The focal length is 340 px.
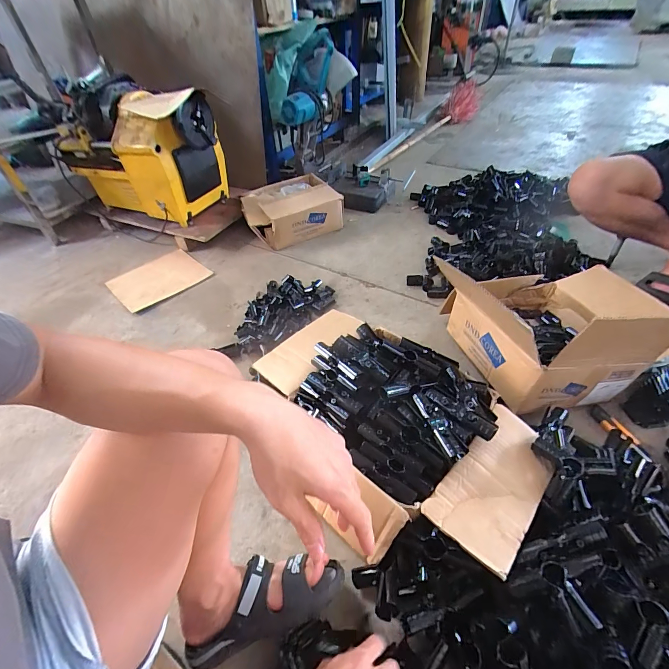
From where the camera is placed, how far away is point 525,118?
229.3 cm

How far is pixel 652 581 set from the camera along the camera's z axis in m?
0.501

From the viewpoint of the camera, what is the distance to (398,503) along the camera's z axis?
0.548 meters

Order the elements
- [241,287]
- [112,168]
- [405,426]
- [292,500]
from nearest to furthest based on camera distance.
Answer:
[292,500] < [405,426] < [241,287] < [112,168]

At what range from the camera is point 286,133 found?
1642 millimetres

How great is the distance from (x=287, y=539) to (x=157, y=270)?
110.9 centimetres

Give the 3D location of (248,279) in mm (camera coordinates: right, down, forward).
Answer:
(-298, -192, 1199)

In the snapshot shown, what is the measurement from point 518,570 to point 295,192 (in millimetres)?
1312

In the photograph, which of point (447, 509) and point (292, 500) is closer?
point (292, 500)

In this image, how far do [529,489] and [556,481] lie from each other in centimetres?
4.6

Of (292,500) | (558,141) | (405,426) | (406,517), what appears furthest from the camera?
(558,141)

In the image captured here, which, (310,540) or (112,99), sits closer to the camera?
(310,540)

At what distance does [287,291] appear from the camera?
1081mm

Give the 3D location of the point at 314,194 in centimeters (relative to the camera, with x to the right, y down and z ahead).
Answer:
(-7.8, -55.1, 136.0)

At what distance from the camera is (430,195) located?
1502 millimetres

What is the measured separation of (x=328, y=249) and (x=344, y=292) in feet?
0.814

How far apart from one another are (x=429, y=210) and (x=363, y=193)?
288mm

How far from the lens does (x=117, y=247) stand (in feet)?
4.982

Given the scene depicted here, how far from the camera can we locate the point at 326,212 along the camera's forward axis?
1.319m

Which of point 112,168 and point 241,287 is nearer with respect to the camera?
point 241,287

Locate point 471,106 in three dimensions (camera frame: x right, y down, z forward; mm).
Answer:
(890, -1487, 2245)

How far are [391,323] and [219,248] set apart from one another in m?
0.780

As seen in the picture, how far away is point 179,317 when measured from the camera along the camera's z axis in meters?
1.134
